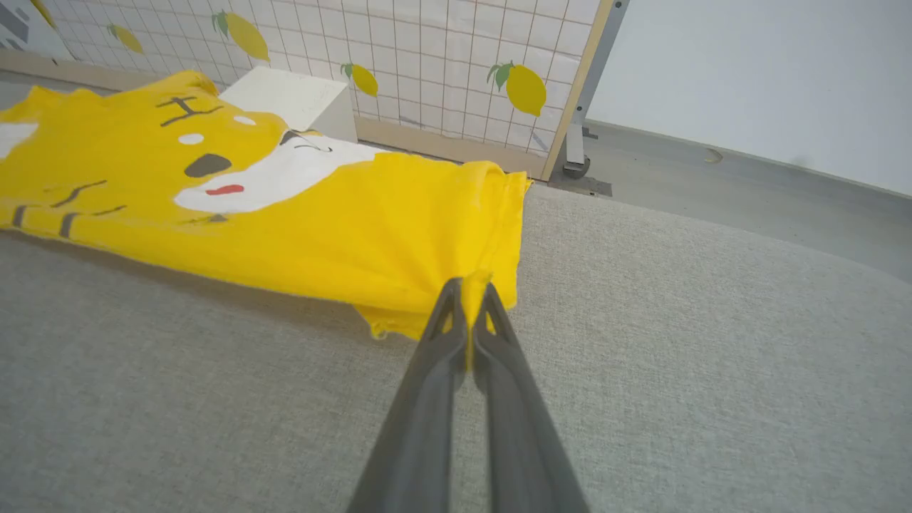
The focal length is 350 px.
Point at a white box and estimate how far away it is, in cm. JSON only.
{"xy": [293, 96], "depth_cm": 70.9}
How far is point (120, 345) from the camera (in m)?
0.161
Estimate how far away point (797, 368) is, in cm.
19.3
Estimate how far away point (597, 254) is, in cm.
23.4
